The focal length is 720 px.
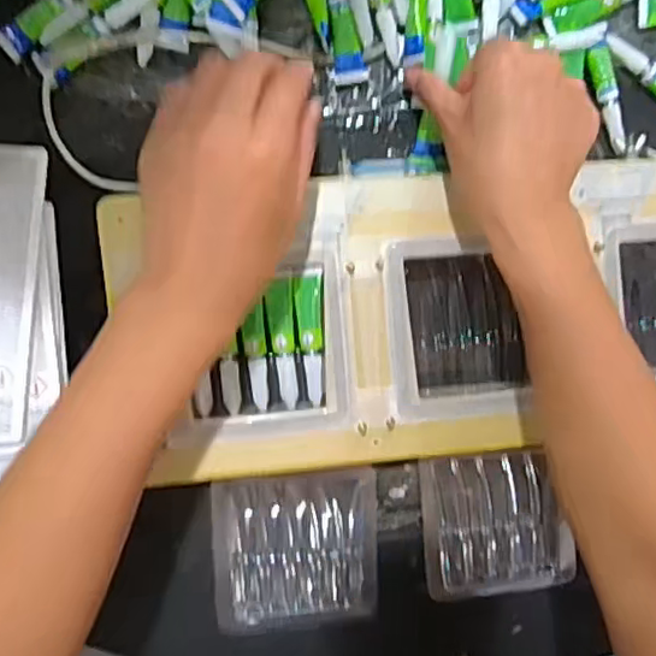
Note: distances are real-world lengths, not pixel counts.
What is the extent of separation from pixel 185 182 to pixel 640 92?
31.3cm

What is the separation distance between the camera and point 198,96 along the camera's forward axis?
13.31 inches

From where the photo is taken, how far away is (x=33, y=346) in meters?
0.419

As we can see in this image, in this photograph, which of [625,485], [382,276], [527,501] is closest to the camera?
[625,485]

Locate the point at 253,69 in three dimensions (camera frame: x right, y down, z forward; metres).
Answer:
(-0.034, -0.121, 0.346)

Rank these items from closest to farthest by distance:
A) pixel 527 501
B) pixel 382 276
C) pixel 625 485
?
1. pixel 625 485
2. pixel 382 276
3. pixel 527 501

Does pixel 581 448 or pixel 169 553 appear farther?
pixel 169 553

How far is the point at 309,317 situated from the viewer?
16.95 inches

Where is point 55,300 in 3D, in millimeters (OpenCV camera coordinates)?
(-156, -16, 432)

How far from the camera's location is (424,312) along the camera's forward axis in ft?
1.441

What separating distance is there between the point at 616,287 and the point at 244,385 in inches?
9.30

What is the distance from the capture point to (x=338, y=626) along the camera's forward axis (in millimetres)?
471

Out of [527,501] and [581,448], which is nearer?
[581,448]

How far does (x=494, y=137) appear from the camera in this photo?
0.372m

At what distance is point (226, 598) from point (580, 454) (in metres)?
0.242

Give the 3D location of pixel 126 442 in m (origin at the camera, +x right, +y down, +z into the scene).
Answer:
(-0.089, 0.051, 0.327)

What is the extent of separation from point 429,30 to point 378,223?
0.125m

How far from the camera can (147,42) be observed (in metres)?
0.440

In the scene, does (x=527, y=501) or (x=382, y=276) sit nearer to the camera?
(x=382, y=276)

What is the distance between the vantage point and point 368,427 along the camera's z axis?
1.427ft

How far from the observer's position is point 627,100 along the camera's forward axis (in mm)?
468

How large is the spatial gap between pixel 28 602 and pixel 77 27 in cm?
31.2

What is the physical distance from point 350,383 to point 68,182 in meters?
0.205
